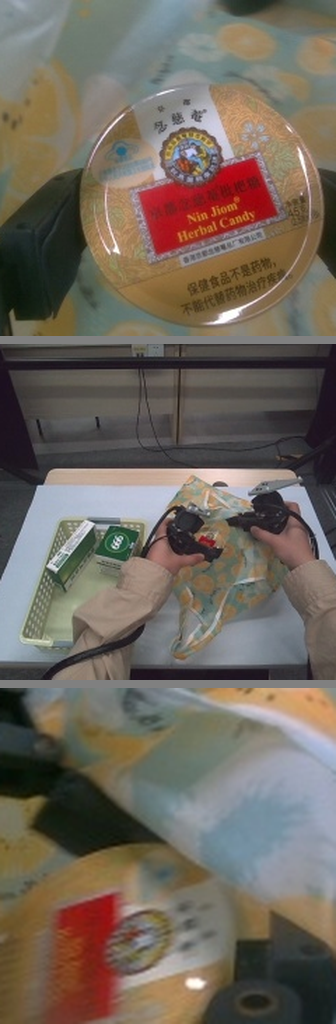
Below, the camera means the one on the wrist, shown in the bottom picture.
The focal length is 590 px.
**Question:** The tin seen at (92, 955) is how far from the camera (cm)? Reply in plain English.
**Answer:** It's about 13.2 centimeters away.

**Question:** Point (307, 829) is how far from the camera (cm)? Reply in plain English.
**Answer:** It's about 9.6 centimeters away.

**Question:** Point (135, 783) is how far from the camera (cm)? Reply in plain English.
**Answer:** It's about 13.8 centimeters away.

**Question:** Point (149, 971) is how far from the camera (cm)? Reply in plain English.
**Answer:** It's about 11.8 centimeters away.

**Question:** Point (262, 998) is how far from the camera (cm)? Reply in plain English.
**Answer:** It's about 7.1 centimeters away.

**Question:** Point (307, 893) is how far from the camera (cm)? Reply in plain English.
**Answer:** It's about 9.0 centimeters away.

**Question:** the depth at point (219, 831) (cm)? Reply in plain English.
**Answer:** Depth: 11.0 centimeters.

